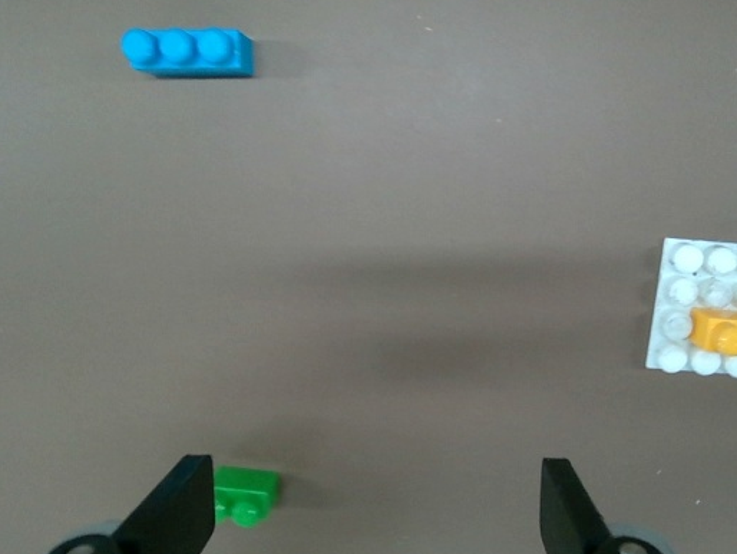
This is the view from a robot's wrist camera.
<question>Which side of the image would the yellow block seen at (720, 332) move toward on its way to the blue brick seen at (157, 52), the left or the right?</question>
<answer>left</answer>
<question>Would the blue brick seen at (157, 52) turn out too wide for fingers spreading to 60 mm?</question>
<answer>no</answer>
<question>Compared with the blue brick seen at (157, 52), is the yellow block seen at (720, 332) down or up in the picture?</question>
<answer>down</answer>
